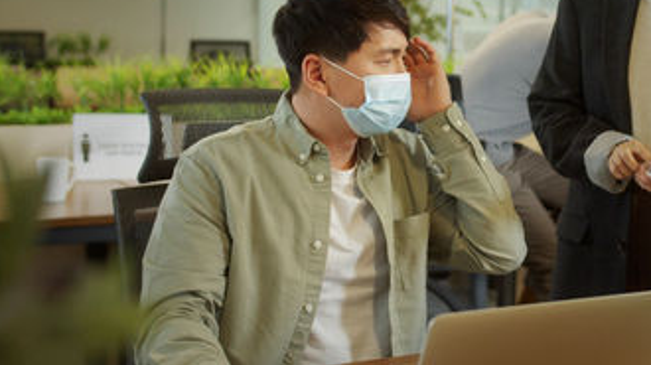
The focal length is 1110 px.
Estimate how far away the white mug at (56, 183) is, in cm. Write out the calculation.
Endpoints: (54, 156), (54, 203)
Real size ≈ 12.8 cm
Size in the image = 203 - 156 = 47 px
Distance from the camera = focal length · real size / size in the image = 1110 · 12.8 / 47 = 302.3 cm
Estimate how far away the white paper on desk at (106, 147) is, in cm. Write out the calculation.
Endpoints: (72, 143), (149, 143)
Real size ≈ 24.3 cm
Size in the image = 149 - 72 = 77 px
Distance from the camera = focal length · real size / size in the image = 1110 · 24.3 / 77 = 350.3 cm
